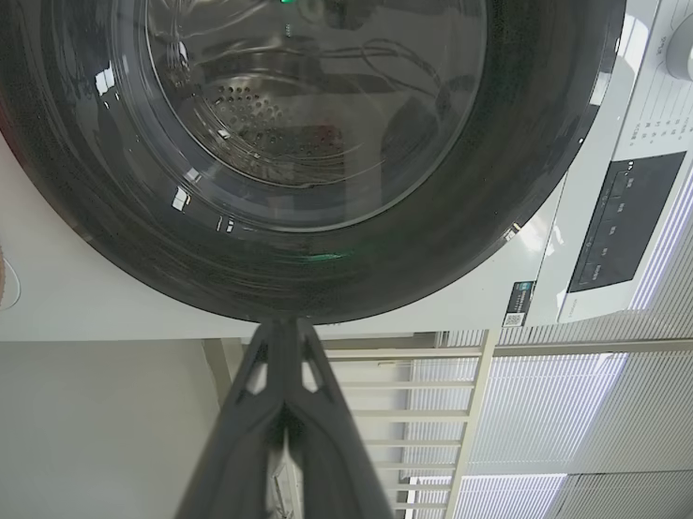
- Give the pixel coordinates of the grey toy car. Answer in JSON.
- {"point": null}
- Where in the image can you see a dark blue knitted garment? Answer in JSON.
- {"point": null}
- Distance between the control panel @ (622, 224) and point (338, 144) please
Give it in millimeters. Answer in JSON.
- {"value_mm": 280}
- Compute the depth of point (682, 344) in camera coordinates. Give it in millimeters. Answer in JSON.
- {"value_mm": 1843}
